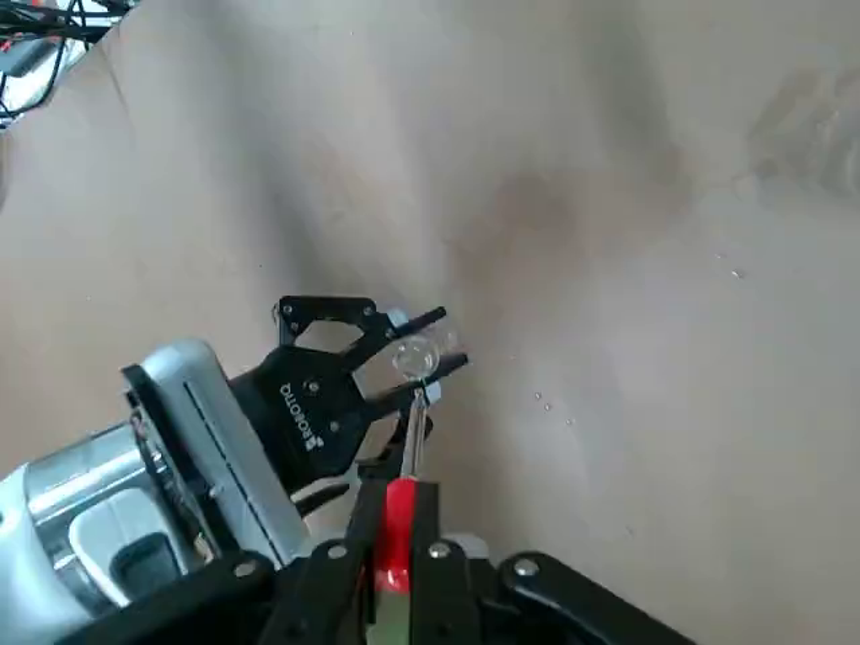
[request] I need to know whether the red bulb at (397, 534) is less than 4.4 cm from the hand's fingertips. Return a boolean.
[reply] true
